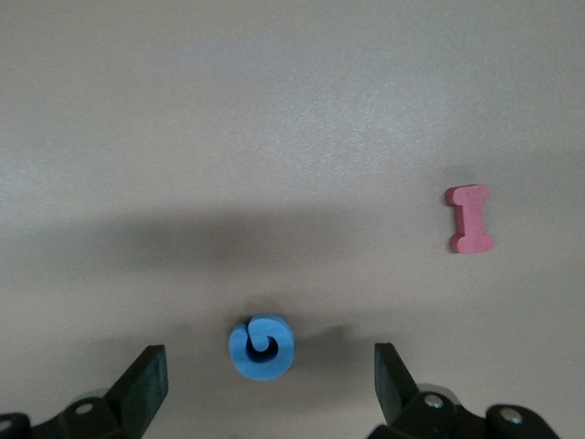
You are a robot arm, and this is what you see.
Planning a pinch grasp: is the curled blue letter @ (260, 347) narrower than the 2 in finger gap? Yes.
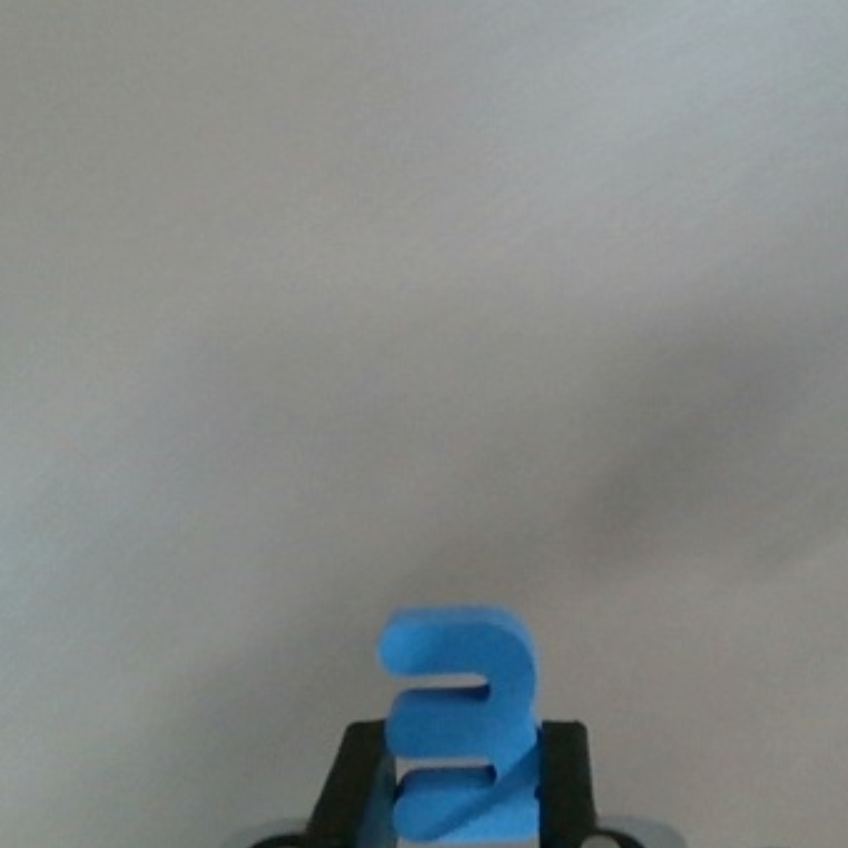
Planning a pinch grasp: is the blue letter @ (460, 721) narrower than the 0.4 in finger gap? No.
